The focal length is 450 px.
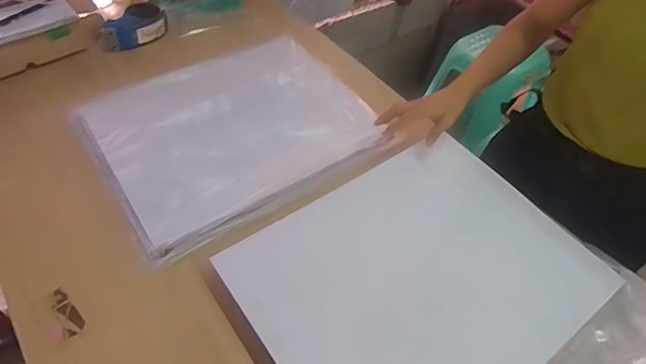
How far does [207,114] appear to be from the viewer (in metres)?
0.908

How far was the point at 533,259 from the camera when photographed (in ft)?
2.351

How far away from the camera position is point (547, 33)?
813 mm

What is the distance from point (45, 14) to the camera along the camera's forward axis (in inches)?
38.79

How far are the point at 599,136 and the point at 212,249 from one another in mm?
635

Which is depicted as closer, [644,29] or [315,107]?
[644,29]

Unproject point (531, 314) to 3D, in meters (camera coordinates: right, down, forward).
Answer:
(0.294, 0.187, 0.665)

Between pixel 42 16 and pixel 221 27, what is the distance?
1.367ft

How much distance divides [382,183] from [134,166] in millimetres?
451

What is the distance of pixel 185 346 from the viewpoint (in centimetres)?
61.7

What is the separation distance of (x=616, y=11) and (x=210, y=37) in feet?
2.868

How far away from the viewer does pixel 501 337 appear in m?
0.641

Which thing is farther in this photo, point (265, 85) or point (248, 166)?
point (265, 85)

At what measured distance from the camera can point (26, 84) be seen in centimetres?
97.0

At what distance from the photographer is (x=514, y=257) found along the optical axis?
0.715 meters

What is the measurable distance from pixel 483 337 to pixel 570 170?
0.348m

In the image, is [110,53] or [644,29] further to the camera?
[110,53]

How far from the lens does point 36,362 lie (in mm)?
617

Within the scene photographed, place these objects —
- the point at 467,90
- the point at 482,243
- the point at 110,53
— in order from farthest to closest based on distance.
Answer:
the point at 110,53 → the point at 467,90 → the point at 482,243

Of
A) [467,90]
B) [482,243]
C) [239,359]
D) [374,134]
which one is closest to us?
[239,359]

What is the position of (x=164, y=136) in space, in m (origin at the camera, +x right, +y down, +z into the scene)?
(-0.308, -0.088, 0.852)

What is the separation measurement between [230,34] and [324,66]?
0.942 ft

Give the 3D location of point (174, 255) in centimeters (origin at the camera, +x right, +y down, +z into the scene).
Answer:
(-23.6, 11.6, 70.6)
